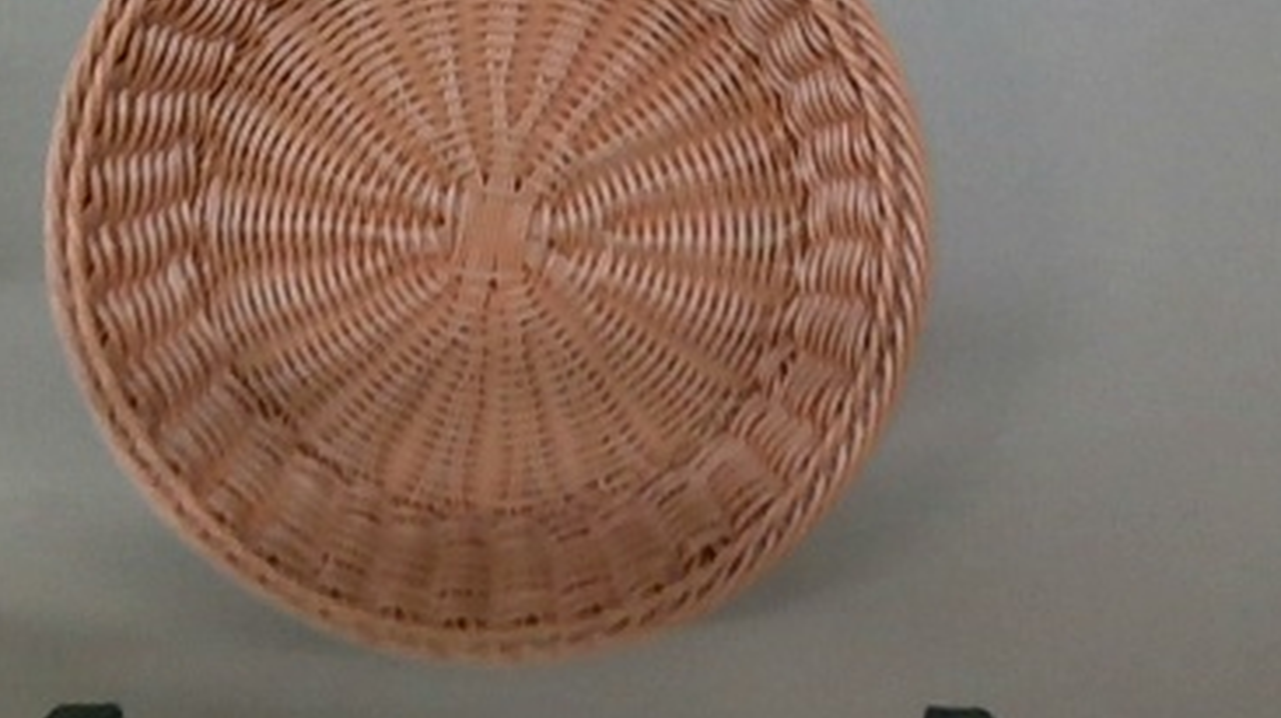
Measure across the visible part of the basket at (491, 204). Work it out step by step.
True size ≈ 29.0 cm
Edge pixels: (47, 222), (925, 222)
Size in the image = 925 − 47 = 878 px
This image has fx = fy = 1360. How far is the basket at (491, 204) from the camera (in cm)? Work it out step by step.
Distance = focal length × true size ÷ size in the image = 1360 × 29.0 ÷ 878 = 44.9 cm
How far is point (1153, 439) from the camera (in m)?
0.52
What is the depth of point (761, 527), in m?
0.47
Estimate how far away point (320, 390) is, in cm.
50.1
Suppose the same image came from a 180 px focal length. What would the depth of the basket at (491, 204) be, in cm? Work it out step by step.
Distance = focal length × true size ÷ size in the image = 180 × 29.0 ÷ 878 = 5.9 cm
